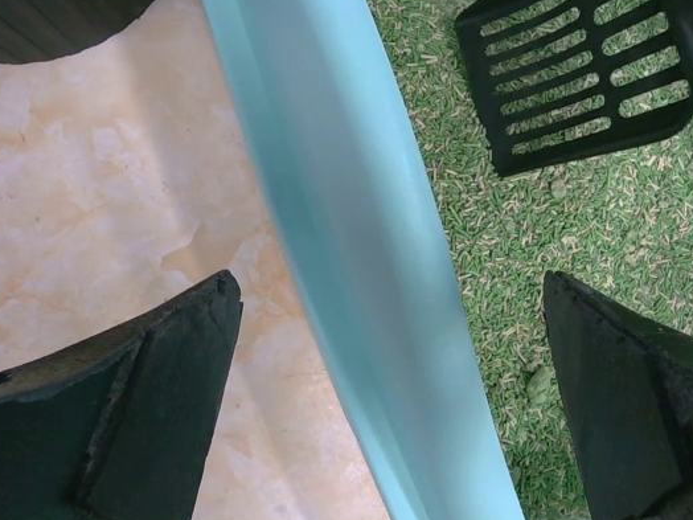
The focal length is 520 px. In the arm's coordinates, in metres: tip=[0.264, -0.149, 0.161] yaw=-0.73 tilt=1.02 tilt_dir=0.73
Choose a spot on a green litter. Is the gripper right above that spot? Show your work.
Green litter: pixel (665, 225)
Where the gripper would land: (388, 286)
Error right in the picture ~ 0.195 m
Error up in the picture ~ 0.040 m
Picture right, in the arm's axes = (cos(yaw), sin(yaw)) = (cos(-0.73), sin(-0.73)) = (0.745, -0.667)
Picture up, in the arm's axes = (-sin(yaw), cos(yaw)) = (0.667, 0.745)
Move = error right * picture right + error up * picture up = 0.195 * (0.745, -0.667) + 0.040 * (0.667, 0.745) = (0.172, -0.100) m
Target = tip + move = (0.264, -0.149) + (0.172, -0.100) = (0.436, -0.249) m
Length of the move = sqrt(0.172**2 + (-0.100)**2) = 0.199 m
Lined up (within 0.02 m)? 0.199 >= 0.02, so no
